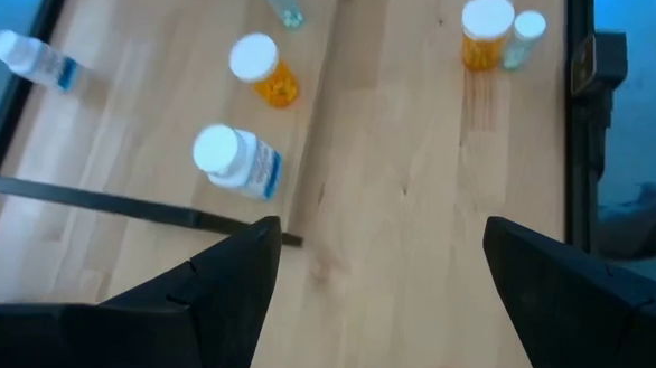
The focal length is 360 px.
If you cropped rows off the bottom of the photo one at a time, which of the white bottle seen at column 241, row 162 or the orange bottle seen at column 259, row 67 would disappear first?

the white bottle

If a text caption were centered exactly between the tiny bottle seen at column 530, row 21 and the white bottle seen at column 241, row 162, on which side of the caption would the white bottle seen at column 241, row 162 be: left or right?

left

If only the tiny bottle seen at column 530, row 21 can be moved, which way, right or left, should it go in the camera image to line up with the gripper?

left

